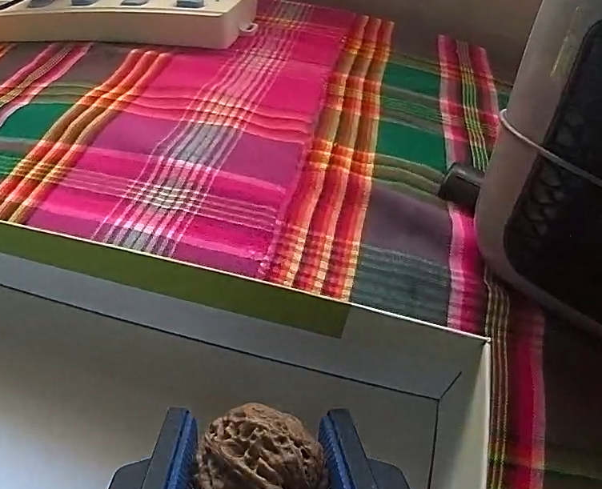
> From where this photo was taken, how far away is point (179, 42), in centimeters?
I'd estimate 29 cm.
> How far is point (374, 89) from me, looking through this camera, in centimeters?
Somewhere near 28 cm.
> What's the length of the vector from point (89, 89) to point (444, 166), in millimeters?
The distance is about 196 mm.
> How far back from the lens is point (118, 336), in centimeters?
The depth is 14 cm.
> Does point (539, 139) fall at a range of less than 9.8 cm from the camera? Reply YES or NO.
NO.
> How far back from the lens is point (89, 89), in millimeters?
Somewhere near 253 mm.
